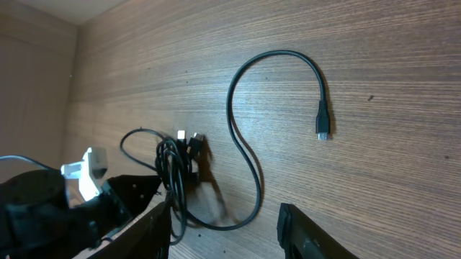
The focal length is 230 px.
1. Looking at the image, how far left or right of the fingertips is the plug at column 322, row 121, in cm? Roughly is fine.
Right: 11 centimetres
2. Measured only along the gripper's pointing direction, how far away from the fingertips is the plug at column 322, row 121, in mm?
Roughly 172 millimetres
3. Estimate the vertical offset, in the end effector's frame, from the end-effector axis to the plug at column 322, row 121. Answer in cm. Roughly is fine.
Down: 3 centimetres
